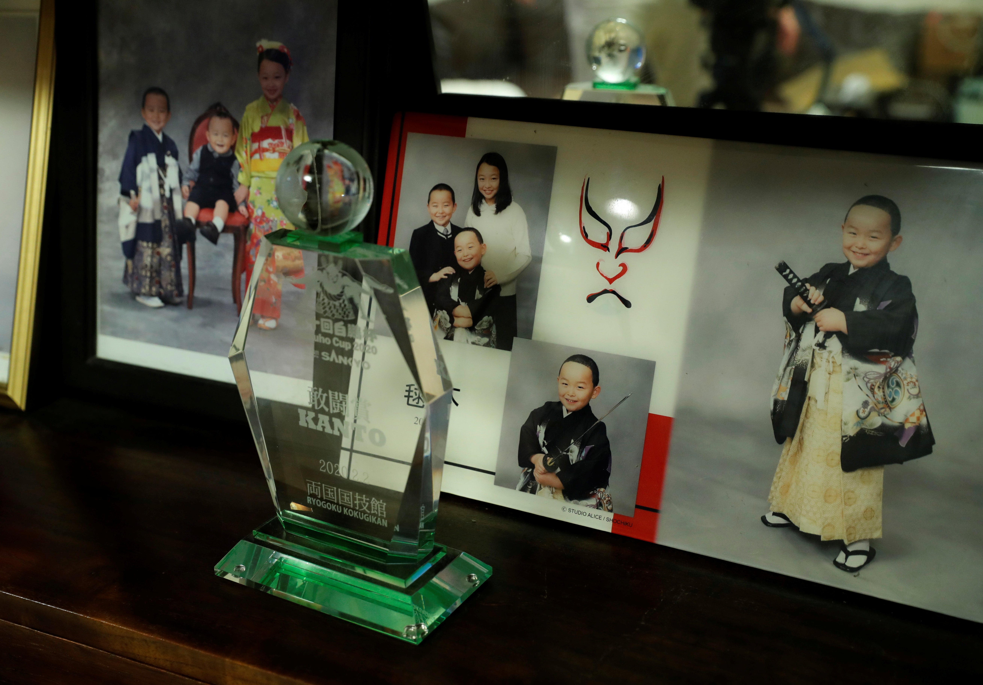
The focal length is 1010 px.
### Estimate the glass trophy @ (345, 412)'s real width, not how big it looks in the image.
82 millimetres

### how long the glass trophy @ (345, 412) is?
203 millimetres

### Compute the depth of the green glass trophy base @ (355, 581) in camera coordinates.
421 millimetres

